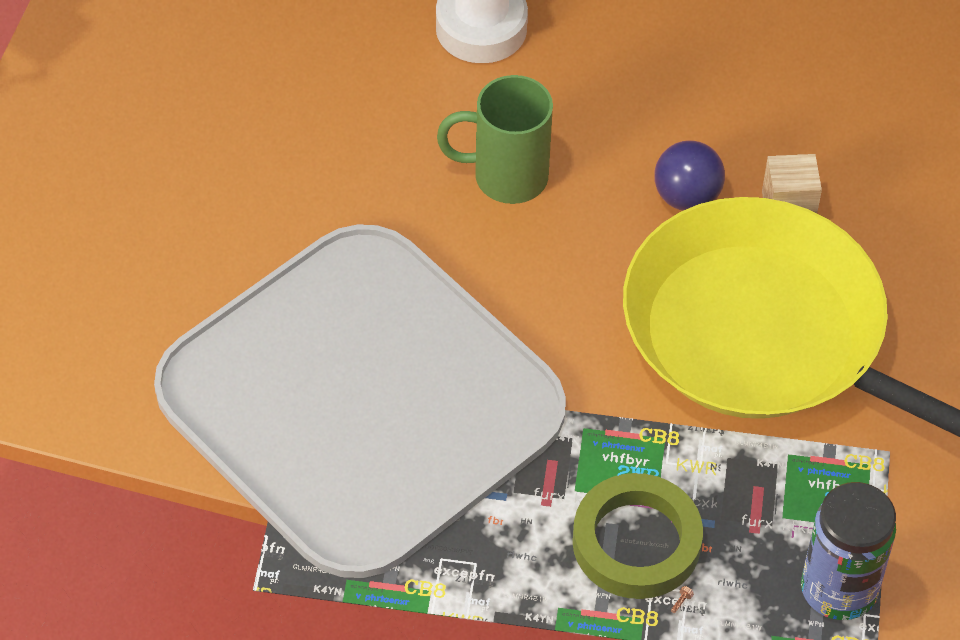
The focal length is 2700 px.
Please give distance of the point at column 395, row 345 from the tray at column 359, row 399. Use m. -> I'd say 0.07 m.
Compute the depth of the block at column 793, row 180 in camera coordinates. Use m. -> Estimated at 2.52 m.
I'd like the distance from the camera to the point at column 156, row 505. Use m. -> The point at column 156, row 505 sits about 3.16 m away.
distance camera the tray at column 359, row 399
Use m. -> It's 2.43 m away.
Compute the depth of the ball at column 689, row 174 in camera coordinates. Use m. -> About 2.51 m.
